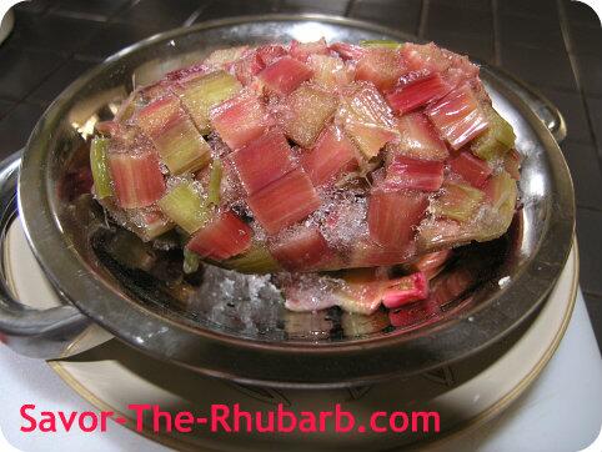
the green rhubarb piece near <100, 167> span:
2.2 centimetres
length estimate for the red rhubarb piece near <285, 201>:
2.3 centimetres
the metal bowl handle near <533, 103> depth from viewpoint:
39.8 centimetres
